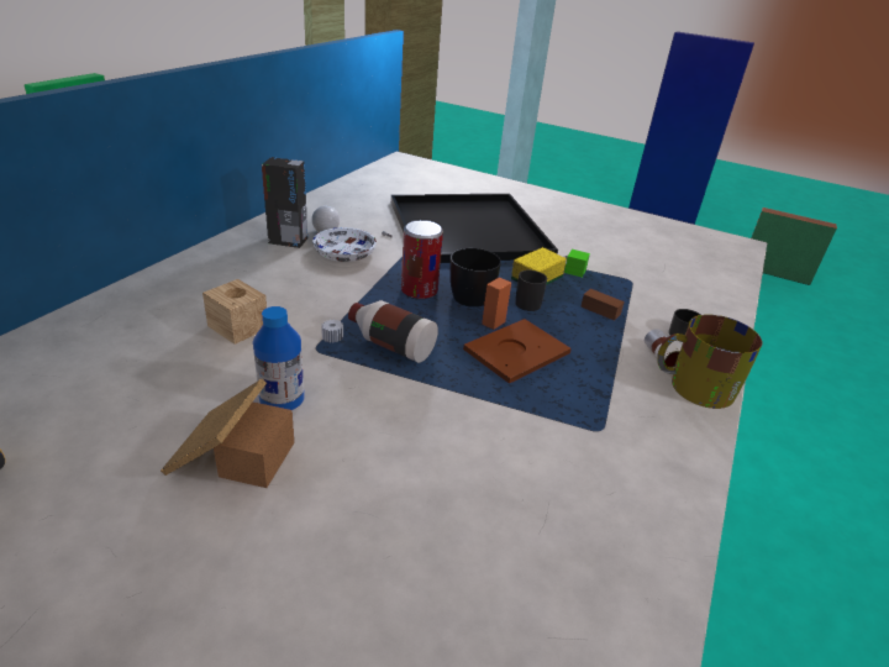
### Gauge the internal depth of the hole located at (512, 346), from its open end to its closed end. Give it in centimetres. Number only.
0.6

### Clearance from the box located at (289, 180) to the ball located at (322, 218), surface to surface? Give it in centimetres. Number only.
1.8

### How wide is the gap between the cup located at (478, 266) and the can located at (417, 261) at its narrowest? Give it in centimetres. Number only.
1.7

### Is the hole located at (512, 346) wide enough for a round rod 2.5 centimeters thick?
yes

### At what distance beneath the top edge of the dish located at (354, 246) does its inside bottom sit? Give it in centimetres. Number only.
1.9

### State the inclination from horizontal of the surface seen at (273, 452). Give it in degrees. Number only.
89

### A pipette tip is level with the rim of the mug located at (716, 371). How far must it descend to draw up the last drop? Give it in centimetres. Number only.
9.6

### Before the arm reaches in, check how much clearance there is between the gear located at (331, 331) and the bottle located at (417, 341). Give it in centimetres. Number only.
1.2

